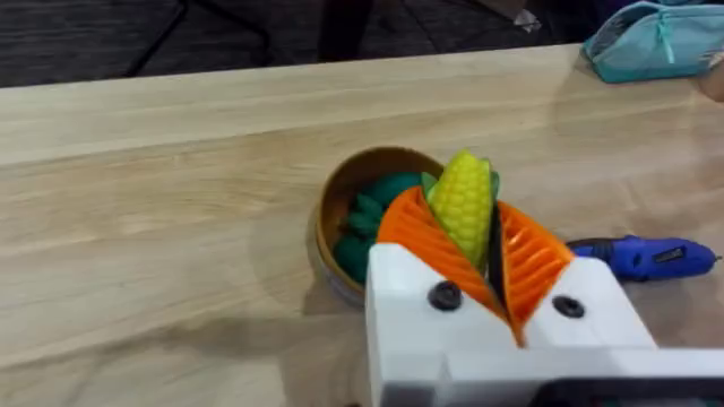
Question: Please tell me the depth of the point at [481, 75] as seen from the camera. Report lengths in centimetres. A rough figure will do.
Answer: 60 centimetres.

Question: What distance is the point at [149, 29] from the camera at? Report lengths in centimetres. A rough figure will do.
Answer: 128 centimetres.

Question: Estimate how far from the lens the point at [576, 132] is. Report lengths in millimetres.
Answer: 595 millimetres.

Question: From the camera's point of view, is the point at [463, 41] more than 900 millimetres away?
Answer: Yes.

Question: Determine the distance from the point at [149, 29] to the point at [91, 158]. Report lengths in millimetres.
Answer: 1068 millimetres.

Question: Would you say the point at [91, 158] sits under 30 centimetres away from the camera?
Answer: No.

